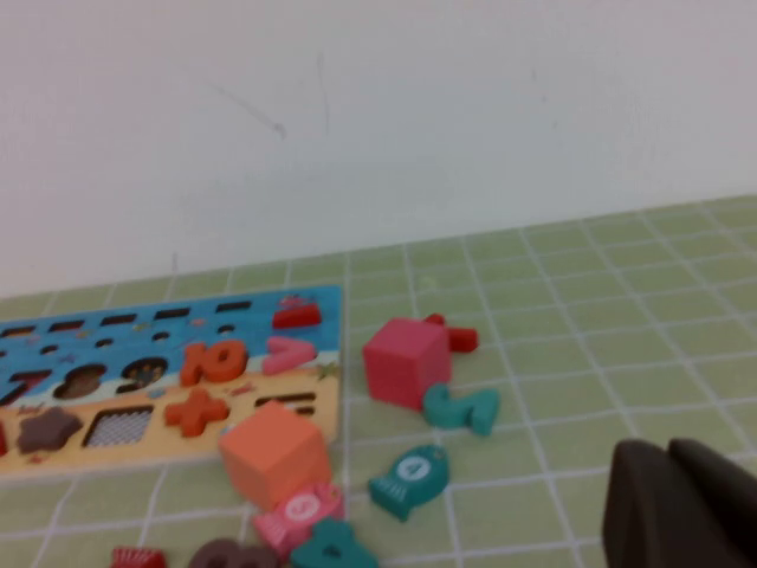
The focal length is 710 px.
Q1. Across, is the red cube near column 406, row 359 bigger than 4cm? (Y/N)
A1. Y.

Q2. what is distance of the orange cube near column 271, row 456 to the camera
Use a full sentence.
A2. Measured from the camera, the orange cube near column 271, row 456 is 32.8cm away.

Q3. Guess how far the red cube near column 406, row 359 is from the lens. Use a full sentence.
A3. Looking through the camera, the red cube near column 406, row 359 is about 38.9cm away.

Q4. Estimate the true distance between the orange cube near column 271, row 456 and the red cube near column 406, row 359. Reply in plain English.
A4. Straight-line distance, the orange cube near column 271, row 456 to the red cube near column 406, row 359: 9.7cm.

